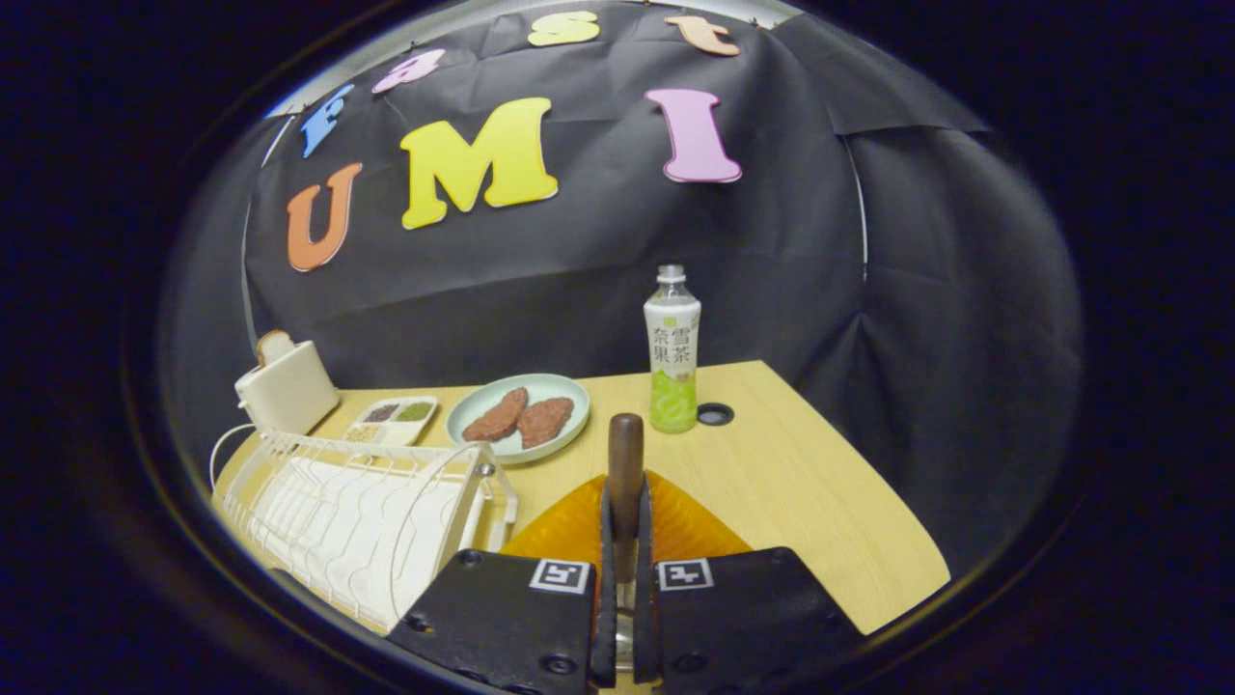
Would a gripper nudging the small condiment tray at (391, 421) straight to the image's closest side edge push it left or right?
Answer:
left
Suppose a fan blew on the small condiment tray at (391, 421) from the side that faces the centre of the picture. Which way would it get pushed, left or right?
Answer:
left
